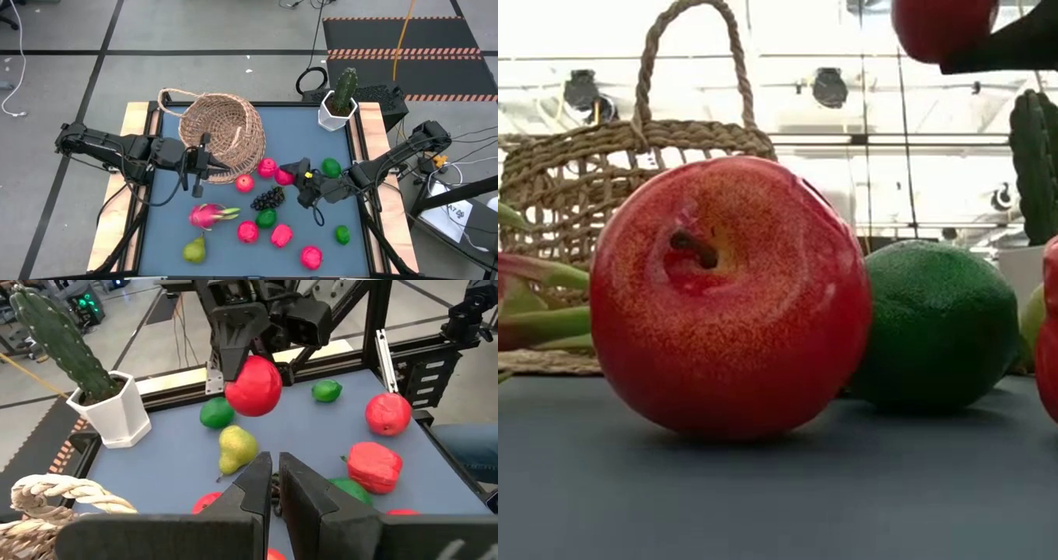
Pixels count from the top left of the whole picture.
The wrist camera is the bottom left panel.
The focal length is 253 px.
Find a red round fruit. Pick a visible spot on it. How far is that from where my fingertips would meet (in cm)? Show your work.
Where the fingertips would meet: at (274, 466), depth ≈ 11.0 cm
Red round fruit: at (255, 385), depth ≈ 25.9 cm
Forward = object depth - fingertip depth = 25.9 - 11.0 = 14.9 cm
Right of the fingertips ≈ -0.6 cm
Down from the fingertips ≈ -5.7 cm
Distance = √(forward² + right² + down²) = √(14.9² + (-0.6)² + (-5.7)²) = 16.0 cm
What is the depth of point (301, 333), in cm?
31.1
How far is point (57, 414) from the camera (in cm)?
237.8
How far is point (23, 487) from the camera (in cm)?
13.3
